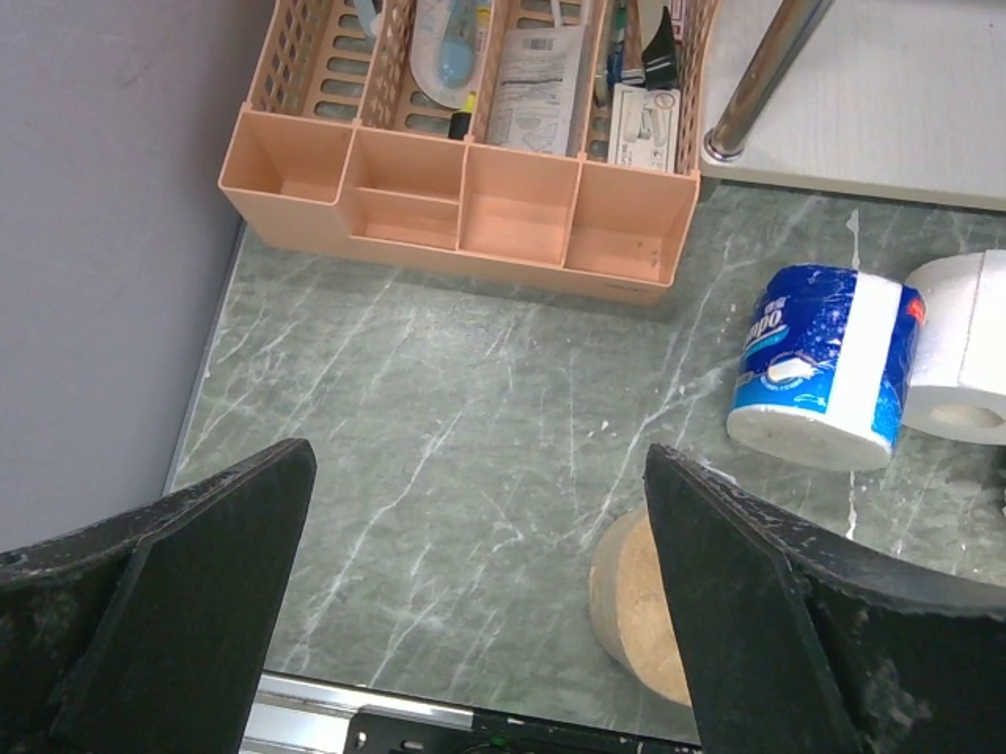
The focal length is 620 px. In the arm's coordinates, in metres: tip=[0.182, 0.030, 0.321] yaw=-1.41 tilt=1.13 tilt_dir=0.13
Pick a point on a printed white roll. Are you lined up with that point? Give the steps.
Printed white roll: at (959, 376)
Spot straight below the gripper: (489, 518)
Gap right in the image ≈ 0.298 m
Gap up in the image ≈ 0.084 m
Image right, in the arm's axes = (cos(yaw), sin(yaw)) = (cos(-1.41), sin(-1.41)) = (0.160, -0.987)
Image up, in the arm's axes = (-sin(yaw), cos(yaw)) = (0.987, 0.160)
Move = gap right * image right + gap up * image up = 0.298 * (0.160, -0.987) + 0.084 * (0.987, 0.160) = (0.131, -0.281) m
New position = tip + move = (0.182, 0.030) + (0.131, -0.281) = (0.313, -0.251) m
Distance to move = sqrt(0.131^2 + (-0.281)^2) = 0.310 m
Lined up (within 0.02 m)? 0.310 >= 0.02, so no
